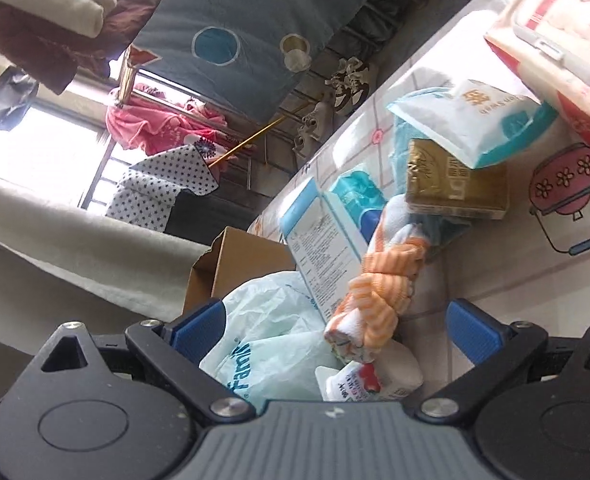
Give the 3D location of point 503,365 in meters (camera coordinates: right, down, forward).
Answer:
(0.045, 0.028, 0.066)

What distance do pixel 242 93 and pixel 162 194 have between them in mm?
709

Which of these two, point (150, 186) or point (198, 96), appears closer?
point (150, 186)

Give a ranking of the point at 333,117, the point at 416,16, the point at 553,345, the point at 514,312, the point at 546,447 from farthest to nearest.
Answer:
the point at 333,117 → the point at 416,16 → the point at 514,312 → the point at 553,345 → the point at 546,447

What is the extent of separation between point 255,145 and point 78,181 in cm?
118.0

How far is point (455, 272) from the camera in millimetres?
255

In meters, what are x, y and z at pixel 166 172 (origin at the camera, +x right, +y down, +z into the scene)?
(-0.556, -0.282, 1.456)

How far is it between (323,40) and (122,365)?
1.551 meters

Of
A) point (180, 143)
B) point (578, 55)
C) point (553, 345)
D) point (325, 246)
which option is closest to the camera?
point (553, 345)

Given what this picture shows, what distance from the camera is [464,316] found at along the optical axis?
0.106 meters

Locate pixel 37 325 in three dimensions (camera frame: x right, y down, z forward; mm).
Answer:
(-832, 276, 906)

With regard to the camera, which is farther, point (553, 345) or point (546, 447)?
point (553, 345)

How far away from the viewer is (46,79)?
892 mm

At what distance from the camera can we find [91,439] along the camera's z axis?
4.7cm

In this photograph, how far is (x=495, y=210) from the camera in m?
0.204

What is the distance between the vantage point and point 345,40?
1.397m

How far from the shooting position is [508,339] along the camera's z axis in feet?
0.262

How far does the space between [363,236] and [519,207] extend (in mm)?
127

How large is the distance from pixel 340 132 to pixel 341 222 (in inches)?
10.19

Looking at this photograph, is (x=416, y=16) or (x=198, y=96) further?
(x=198, y=96)

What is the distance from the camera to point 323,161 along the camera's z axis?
54.0cm

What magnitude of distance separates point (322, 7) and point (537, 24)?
129.9 cm

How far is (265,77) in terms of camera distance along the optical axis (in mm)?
1571
